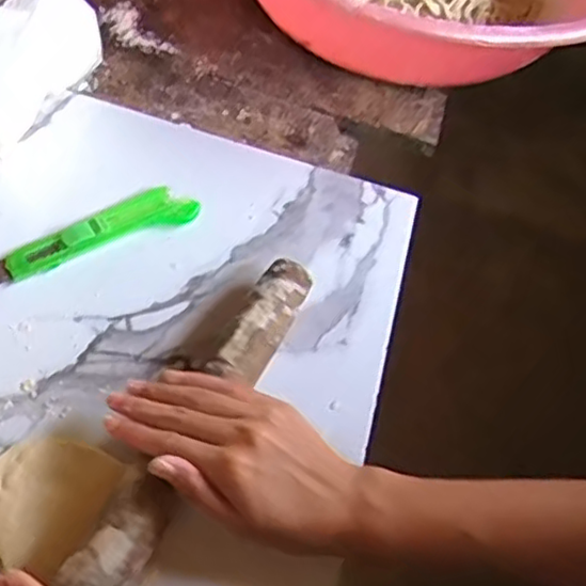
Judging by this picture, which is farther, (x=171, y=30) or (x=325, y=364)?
(x=171, y=30)

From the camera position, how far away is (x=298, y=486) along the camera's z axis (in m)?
0.381

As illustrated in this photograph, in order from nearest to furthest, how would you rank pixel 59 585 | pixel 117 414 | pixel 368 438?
pixel 59 585 < pixel 117 414 < pixel 368 438

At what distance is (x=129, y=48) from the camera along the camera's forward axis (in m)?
0.611

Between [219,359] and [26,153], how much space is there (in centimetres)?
23.4

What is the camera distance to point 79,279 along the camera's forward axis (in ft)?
1.554

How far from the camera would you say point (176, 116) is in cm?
57.9

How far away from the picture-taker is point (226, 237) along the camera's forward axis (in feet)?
1.700

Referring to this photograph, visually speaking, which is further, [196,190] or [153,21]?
[153,21]

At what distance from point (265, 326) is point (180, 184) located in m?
0.141

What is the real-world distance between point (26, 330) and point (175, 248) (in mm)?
120

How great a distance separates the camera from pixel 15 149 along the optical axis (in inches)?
20.32

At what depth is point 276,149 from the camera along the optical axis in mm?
587

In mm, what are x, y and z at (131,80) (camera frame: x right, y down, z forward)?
(-139, -183, 589)

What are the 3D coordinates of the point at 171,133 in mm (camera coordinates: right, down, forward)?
(-98, -128, 554)

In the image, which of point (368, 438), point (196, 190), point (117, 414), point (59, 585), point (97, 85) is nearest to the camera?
point (59, 585)

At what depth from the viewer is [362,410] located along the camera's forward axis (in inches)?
18.81

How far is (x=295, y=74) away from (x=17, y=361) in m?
0.352

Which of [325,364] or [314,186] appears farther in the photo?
[314,186]

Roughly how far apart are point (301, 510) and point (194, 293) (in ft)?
0.588

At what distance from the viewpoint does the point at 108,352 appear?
0.458 metres

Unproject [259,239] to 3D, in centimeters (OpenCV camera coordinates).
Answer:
(-2.6, -4.0, 52.4)

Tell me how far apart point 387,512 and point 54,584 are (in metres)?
0.178
